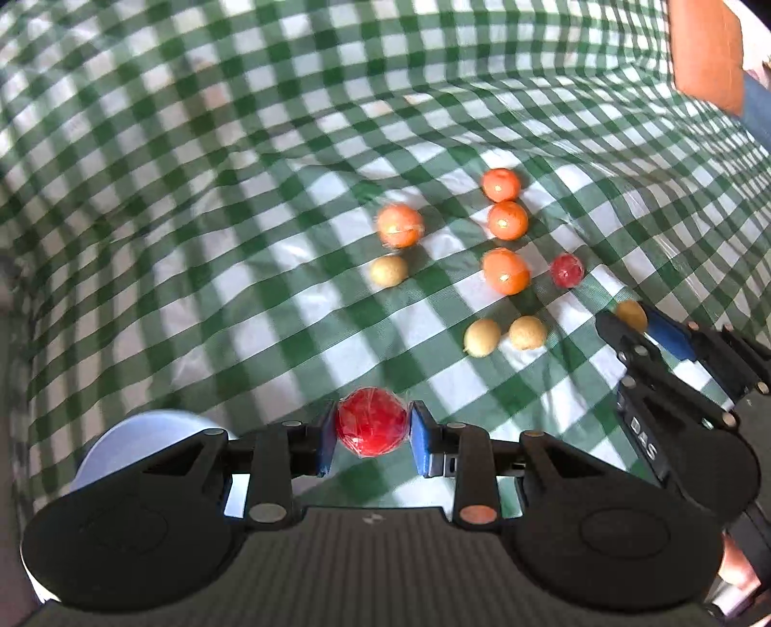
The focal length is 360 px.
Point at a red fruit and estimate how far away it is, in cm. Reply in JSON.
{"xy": [373, 425], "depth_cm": 13.3}
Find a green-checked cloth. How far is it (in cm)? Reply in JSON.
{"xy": [199, 166], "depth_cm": 37.5}
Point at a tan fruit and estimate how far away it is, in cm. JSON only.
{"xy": [528, 333], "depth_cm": 24.9}
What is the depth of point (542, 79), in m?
0.454
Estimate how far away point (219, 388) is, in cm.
26.1
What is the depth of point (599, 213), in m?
0.306
